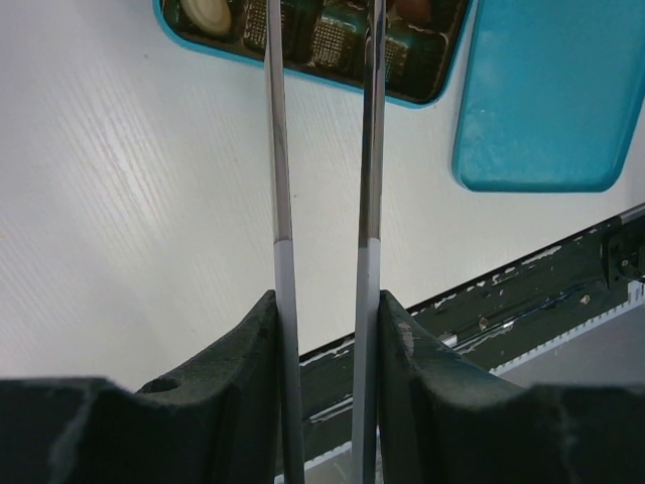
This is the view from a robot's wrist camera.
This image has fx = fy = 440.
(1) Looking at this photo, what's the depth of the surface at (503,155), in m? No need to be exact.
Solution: Around 0.38 m
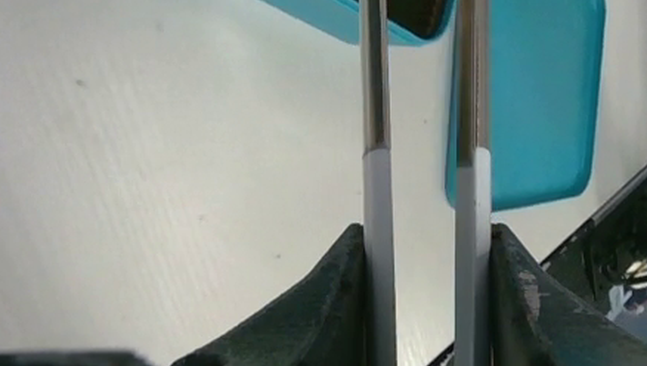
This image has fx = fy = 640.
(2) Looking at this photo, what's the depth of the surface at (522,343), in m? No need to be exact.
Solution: Around 0.08 m
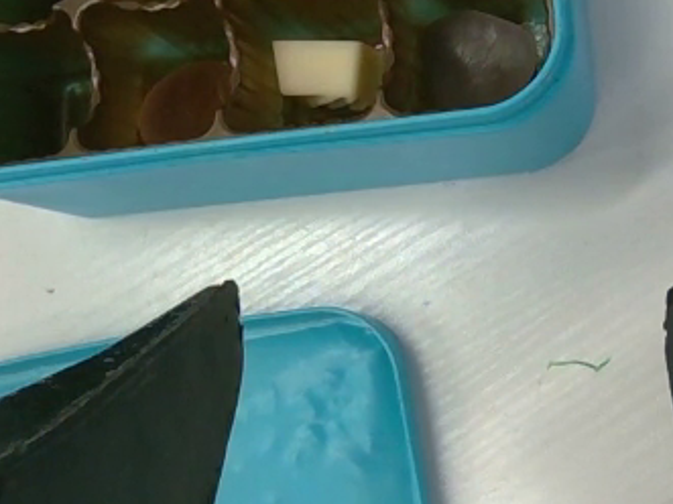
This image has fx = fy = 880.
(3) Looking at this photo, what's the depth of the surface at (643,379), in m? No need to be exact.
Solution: Around 0.23 m
